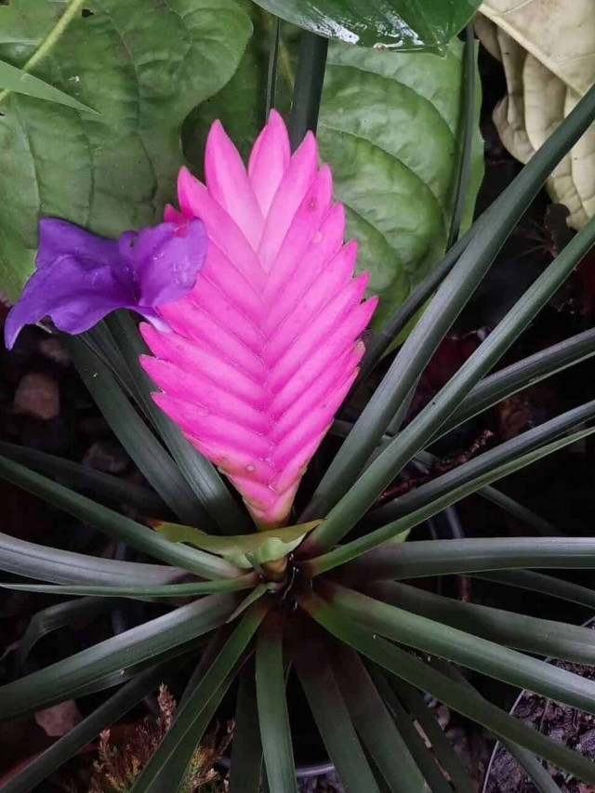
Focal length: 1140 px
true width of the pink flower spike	5.7cm.
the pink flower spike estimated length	10.6cm.
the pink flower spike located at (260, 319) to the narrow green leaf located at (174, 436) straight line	8.0cm.
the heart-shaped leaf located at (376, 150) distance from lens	40.0cm.
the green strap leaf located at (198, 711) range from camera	32.2cm.
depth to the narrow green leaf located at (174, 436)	36.2cm.
